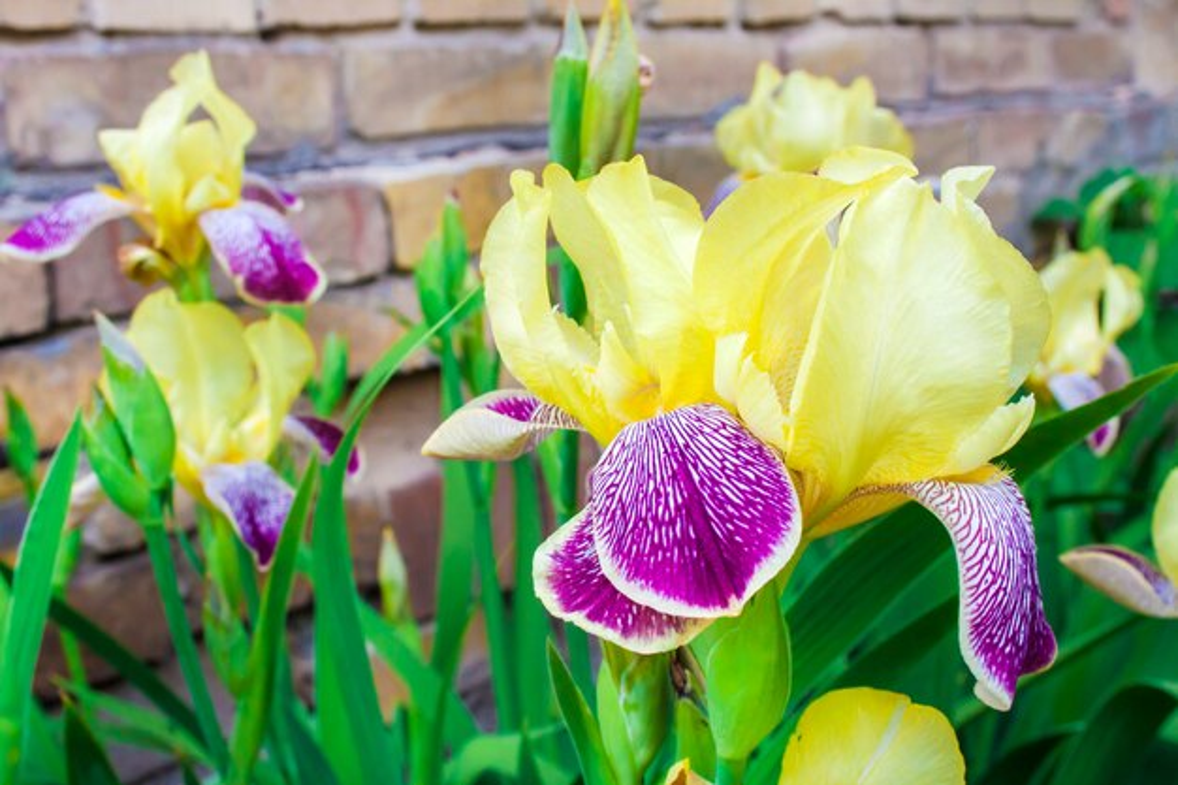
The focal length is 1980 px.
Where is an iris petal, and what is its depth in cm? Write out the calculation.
Location: (693, 512)
Endpoints: (623, 430), (755, 590)
Span in the image = √((755 - 623)² + (590 - 430)²) = 207 px
Physical span ≈ 5.1 cm
Distance from the camera = focal length · physical span / span in the image = 1980 · 5.1 / 207 = 48.8 cm
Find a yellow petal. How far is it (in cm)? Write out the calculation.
Location: (896, 349)
Endpoints: (828, 511), (938, 202)
Span in the image = √((938 - 828)² + (511 - 202)²) = 328 px
Physical span ≈ 8.1 cm
Distance from the camera = focal length · physical span / span in the image = 1980 · 8.1 / 328 = 48.9 cm
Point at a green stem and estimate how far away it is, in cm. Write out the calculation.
Location: (183, 633)
Endpoints: (153, 496), (221, 770)
Span in the image = √((221 - 153)² + (770 - 496)²) = 282 px
Physical span ≈ 10.3 cm
Distance from the camera = focal length · physical span / span in the image = 1980 · 10.3 / 282 = 72.3 cm
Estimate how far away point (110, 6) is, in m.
1.021
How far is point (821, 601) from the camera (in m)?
0.649
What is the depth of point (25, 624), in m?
0.609
